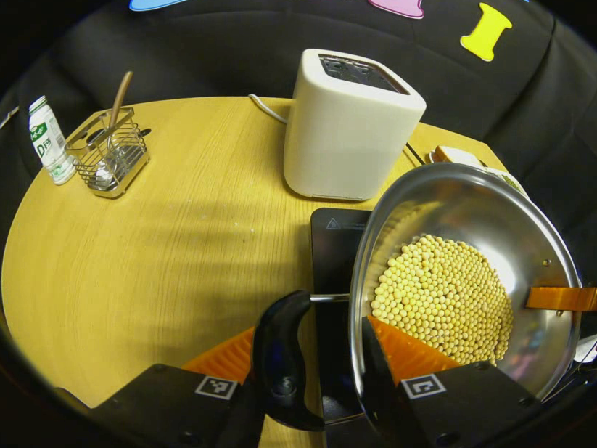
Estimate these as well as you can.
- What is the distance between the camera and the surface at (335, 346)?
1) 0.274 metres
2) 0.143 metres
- 2
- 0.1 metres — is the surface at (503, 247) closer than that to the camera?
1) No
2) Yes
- 1
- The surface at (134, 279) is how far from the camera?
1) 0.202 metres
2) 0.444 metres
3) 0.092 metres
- 1
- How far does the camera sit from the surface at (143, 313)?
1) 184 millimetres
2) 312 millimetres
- 1
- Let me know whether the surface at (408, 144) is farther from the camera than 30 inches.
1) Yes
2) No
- 2
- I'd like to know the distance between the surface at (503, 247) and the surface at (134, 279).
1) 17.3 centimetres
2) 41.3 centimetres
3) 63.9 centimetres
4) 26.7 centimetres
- 2
